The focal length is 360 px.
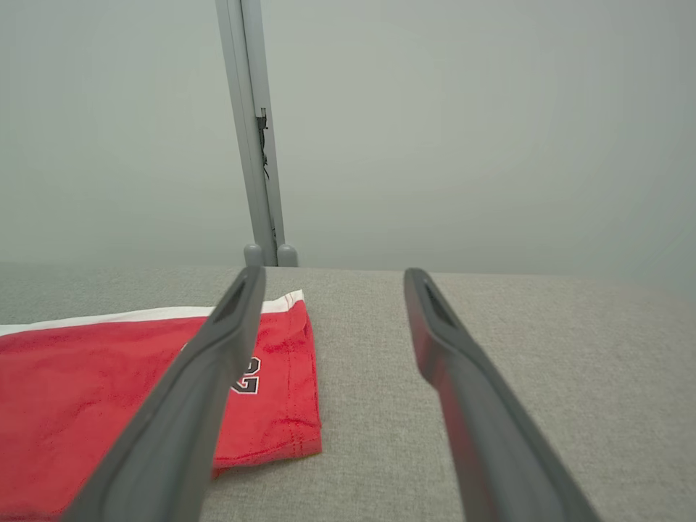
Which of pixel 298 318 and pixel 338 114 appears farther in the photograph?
pixel 338 114

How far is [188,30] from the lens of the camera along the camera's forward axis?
0.524m

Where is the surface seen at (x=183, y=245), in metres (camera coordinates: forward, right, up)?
(0.728, -0.349, 0.033)

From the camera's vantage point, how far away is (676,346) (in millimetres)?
285

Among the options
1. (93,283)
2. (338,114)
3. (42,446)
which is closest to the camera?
(42,446)

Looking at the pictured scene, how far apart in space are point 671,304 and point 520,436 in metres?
0.392

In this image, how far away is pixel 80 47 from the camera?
0.549 m

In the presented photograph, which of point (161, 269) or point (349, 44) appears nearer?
point (161, 269)

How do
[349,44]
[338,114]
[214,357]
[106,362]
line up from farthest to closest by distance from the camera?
[338,114] > [349,44] > [106,362] > [214,357]

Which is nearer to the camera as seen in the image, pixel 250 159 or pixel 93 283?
pixel 93 283

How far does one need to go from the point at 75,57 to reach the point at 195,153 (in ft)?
0.804

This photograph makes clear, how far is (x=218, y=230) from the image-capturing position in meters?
0.701

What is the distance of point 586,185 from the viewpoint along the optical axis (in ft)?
1.893

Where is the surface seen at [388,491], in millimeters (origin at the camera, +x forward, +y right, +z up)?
(188, 22, -124)

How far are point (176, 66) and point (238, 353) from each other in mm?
632

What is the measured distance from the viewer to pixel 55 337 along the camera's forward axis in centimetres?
24.8

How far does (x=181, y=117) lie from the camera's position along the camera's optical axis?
592mm

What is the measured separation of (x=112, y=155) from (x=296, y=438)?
0.679 meters

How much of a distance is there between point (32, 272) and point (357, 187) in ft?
1.573

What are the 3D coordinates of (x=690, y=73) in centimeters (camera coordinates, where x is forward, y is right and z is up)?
(48.1, 48.6, 26.5)

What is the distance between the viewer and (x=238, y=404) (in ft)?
0.725

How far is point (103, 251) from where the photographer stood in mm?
760

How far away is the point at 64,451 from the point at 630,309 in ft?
1.492
